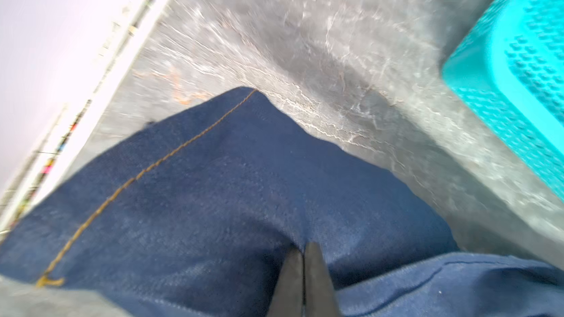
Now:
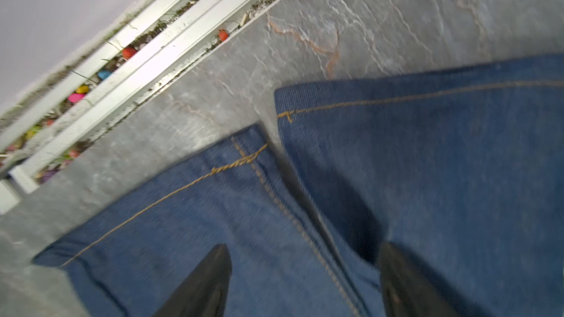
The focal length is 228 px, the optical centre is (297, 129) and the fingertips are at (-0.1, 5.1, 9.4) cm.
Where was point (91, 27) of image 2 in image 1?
[43, 120]
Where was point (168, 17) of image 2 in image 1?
[91, 95]
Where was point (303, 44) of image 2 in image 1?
[157, 76]
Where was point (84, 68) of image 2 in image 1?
[48, 147]
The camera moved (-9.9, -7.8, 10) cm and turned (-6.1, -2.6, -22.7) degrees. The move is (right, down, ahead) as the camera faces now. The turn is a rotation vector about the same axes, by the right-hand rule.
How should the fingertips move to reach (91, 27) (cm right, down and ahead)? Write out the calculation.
Match in image 1: (43, 120)
Lens distortion: small, but non-square pixels can throw off triangulation
Depth by eye: about 16.8 cm
Right of the camera: about -15.3 cm
Down from the camera: about -7.0 cm
Offset = (right, down, depth) - fingertips = (-15.3, -7.0, 16.8) - (-0.1, 5.1, 9.4) = (-15.2, -12.1, 7.4) cm
Would closing now pinch that exact spot? no
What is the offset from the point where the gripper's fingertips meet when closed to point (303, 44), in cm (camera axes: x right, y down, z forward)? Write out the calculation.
Match in image 1: (157, 76)
Lens distortion: small
Without the rotation = (157, 76) rotated by (6.1, 2.6, 22.7) degrees = (201, 2)
Shift in x = 201 - 303 = -102 px
Pixels from centre = 201 - 297 = -96 px
Depth = (focal length * move right - pixels from centre * move ahead) / shift = (228 * (-9.9) - (-96) * 10) / (-102) = (-2257.2 - (-960)) / (-102) = -1297.2 / (-102) = 12.7 cm
Right of the camera: about 0.3 cm
Down from the camera: about -4.4 cm
Offset = (right, down, depth) - fingertips = (0.3, -4.4, 12.7) - (-0.1, 5.1, 9.4) = (0.4, -9.5, 3.3) cm
Would closing now pinch that exact spot? no
